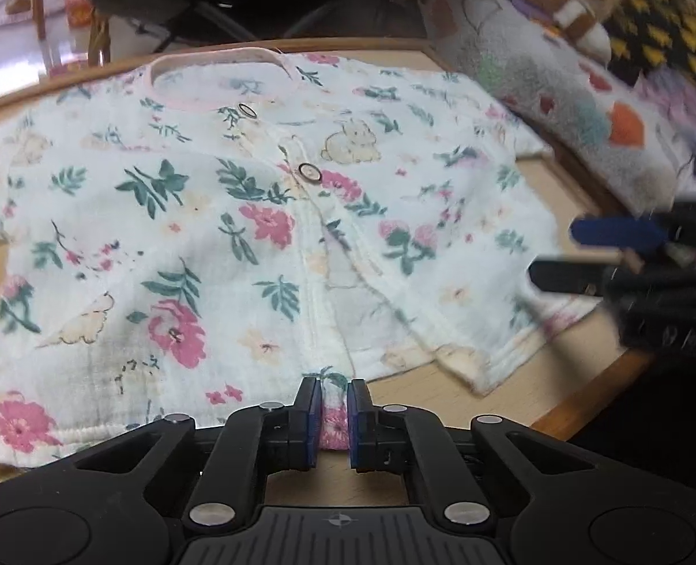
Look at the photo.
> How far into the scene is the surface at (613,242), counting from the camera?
20.4 centimetres
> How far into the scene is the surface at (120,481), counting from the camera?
6.0 centimetres
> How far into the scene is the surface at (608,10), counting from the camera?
89.8 centimetres
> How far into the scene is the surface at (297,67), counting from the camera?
32.2 centimetres
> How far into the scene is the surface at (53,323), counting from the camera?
15.8 centimetres
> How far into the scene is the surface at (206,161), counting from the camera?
22.8 centimetres
